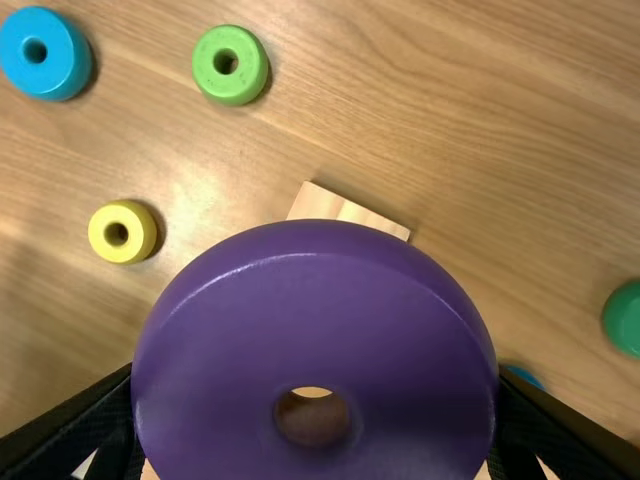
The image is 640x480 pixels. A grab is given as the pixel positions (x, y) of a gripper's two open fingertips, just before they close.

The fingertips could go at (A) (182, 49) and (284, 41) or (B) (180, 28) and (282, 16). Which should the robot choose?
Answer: A

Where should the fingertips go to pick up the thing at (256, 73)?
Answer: [[196, 106], [273, 34]]

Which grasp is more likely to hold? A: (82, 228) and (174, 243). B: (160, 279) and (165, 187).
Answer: A

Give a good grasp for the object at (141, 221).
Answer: [[118, 187], [139, 275]]

